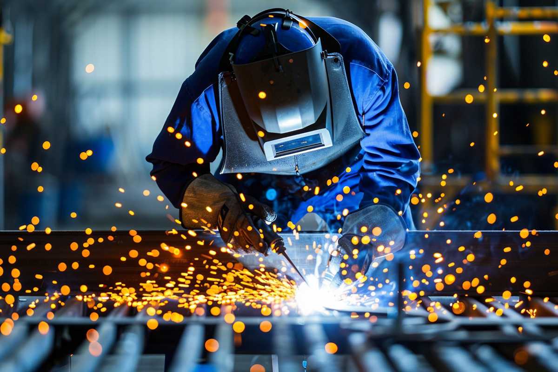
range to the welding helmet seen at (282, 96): 161 cm.
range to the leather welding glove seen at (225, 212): 176 cm.
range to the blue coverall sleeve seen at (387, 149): 187 cm.
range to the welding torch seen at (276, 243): 167 cm.
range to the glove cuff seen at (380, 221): 176 cm.
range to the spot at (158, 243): 173 cm.
